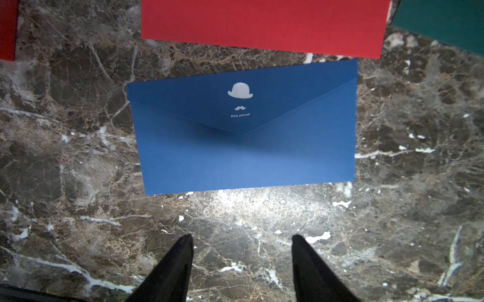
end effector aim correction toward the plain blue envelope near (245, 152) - right 0.3 inches; up 0.2 inches
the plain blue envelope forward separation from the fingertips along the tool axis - 3.5 inches
